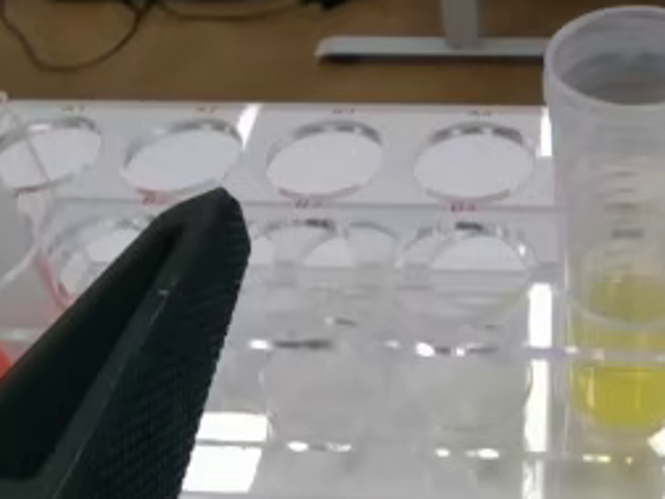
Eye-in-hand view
**What distance is the yellow tube near (632, 228) from the camera at? Reply in plain English.**
Looks like 15 centimeters.

**Say which is more distant from the camera: the point at (93, 170) or the point at (9, 56). Reply in plain English.**
The point at (9, 56) is further.

**How much farther from the viewer is the point at (500, 423) than the point at (436, 204)? Reply in plain English.**
By about 3 centimeters.

**Depth-wise, the point at (320, 471) or the point at (25, 85): which comes first? Reply in plain English.**
Looks like the point at (320, 471).

